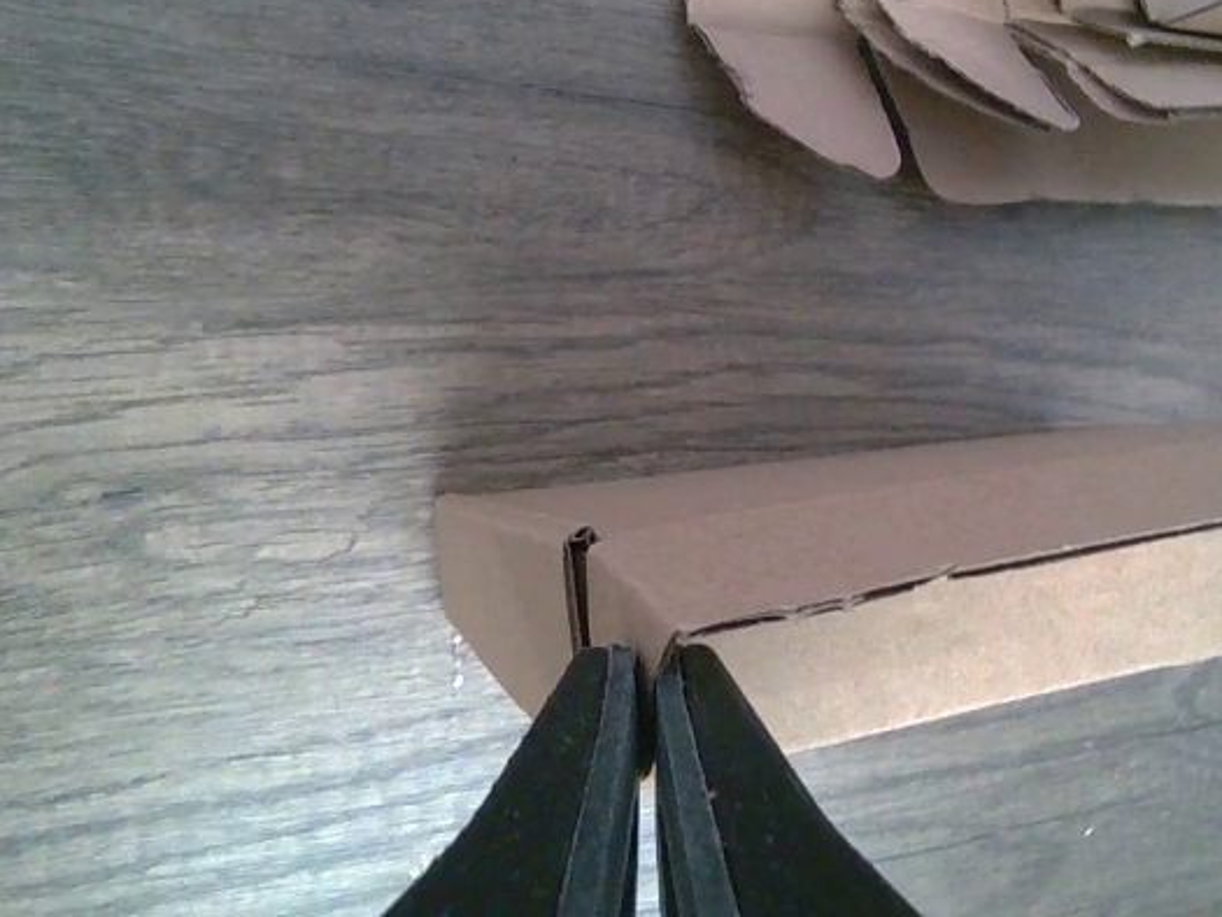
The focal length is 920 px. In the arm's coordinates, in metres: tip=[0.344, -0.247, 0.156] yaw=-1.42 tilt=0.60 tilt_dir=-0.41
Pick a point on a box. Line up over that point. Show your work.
Box: at (881, 589)
Going straight down, the gripper lands at: (474, 560)
Offset right in the picture ≈ 0.024 m
Offset up in the picture ≈ 0.011 m, after correcting for the viewing angle (in raw pixels, the point is below the landing spot)
Picture right, in the arm's axes = (cos(yaw), sin(yaw)) = (cos(-1.42), sin(-1.42)) = (0.150, -0.989)
Picture up, in the arm's axes = (-sin(yaw), cos(yaw)) = (0.989, 0.150)
Move = offset right × picture right + offset up × picture up = 0.024 × (0.150, -0.989) + 0.011 × (0.989, 0.150) = (0.014, -0.022) m
Target = tip + move = (0.344, -0.247) + (0.014, -0.022) = (0.358, -0.269) m
Length of the move = √(0.014² + (-0.022)²) = 0.026 m
Lined up before the move (within 0.02 m)? 0.026 ≥ 0.02, so no
